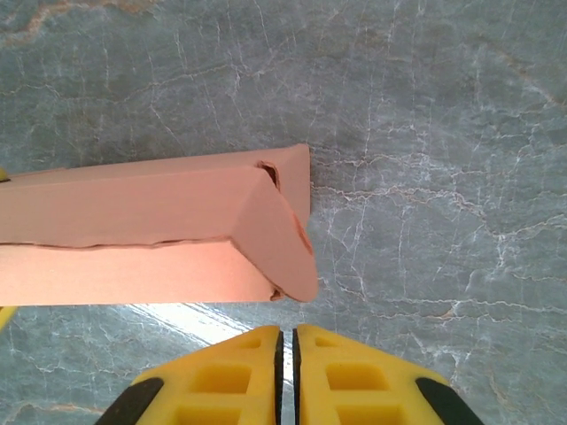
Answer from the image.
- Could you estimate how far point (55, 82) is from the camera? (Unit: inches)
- about 8.2 in
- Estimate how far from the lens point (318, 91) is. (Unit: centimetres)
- about 18.9 cm
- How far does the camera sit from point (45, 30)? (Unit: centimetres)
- about 20.5 cm
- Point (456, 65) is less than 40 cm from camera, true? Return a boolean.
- true
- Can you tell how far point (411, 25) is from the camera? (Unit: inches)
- about 7.0 in
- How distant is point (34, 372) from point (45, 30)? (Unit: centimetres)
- about 23.1 cm
